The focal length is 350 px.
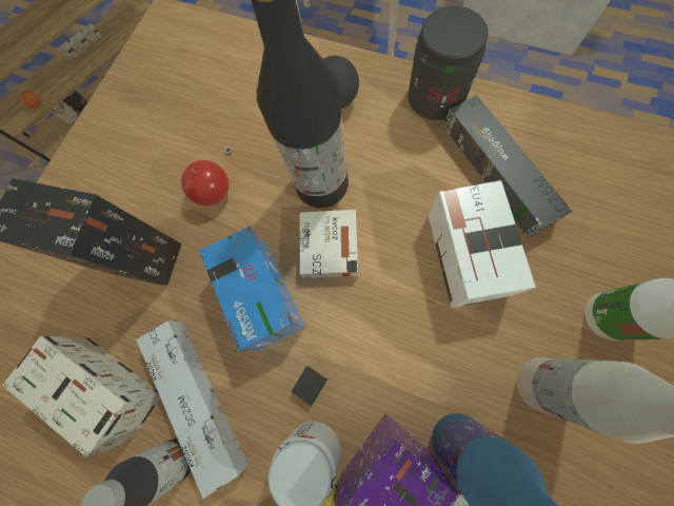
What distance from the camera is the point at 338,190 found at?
18.14 inches

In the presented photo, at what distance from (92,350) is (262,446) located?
242 millimetres

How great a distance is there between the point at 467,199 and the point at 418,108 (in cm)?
18.0

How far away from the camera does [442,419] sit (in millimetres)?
405

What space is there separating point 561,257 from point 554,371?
168 millimetres

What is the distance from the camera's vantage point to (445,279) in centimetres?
44.3

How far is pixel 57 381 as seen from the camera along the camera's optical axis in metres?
0.383

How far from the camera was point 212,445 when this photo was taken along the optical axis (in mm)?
388

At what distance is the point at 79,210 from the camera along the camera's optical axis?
0.332 m

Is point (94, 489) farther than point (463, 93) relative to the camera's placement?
No

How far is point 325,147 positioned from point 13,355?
0.497 metres

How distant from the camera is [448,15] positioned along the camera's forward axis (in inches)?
16.45

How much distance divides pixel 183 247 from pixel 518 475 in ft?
1.473

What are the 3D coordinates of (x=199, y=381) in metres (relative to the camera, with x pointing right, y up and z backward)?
(-0.162, -0.151, -0.418)

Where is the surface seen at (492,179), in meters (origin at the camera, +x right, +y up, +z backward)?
(0.203, 0.096, -0.463)

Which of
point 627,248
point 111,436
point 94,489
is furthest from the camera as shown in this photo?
point 627,248

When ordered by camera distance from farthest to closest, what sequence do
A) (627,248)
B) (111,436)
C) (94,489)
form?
(627,248) > (111,436) > (94,489)

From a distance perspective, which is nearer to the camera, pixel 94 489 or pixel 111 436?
pixel 94 489

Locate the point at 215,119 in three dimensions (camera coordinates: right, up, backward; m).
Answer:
(-0.186, 0.204, -0.544)

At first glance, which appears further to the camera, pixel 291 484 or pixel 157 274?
pixel 157 274

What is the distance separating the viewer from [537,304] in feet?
1.429

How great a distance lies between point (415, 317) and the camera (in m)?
0.443

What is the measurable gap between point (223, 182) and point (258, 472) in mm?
358
